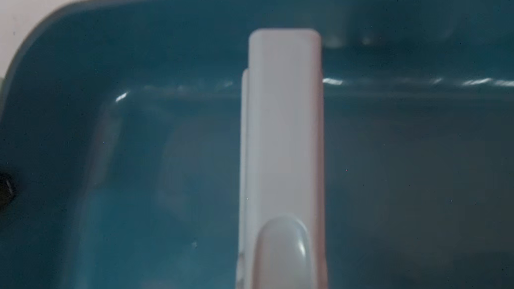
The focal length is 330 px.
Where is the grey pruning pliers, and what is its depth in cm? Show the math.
Position in the image: (281, 155)
Endpoints: (238, 248), (325, 248)
Apparent size = 325 - 238 = 87 px
Physical size: about 2.2 cm
Depth = focal length * physical size / apparent size = 330 * 2.2 / 87 = 8.3 cm
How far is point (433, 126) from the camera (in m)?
0.19
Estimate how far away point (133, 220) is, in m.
0.23
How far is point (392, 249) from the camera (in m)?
0.18
